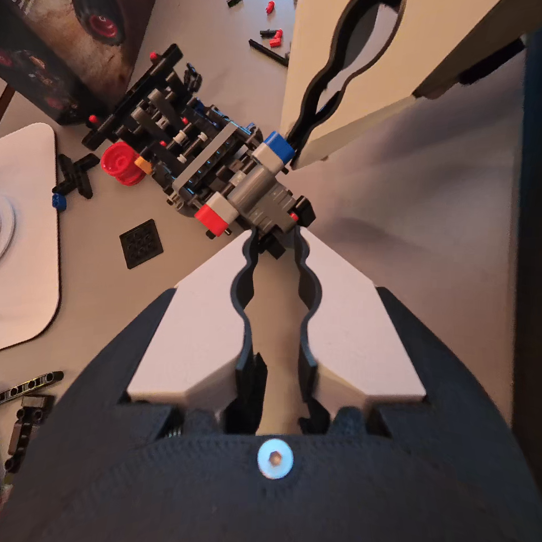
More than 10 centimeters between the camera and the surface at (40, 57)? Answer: yes
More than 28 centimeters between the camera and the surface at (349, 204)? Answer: no
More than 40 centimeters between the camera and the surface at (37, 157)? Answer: no
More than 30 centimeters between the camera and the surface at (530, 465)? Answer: no
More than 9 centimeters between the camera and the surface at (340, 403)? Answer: no
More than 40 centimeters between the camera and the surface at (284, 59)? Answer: no
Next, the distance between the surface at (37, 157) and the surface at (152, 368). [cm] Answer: 32.8
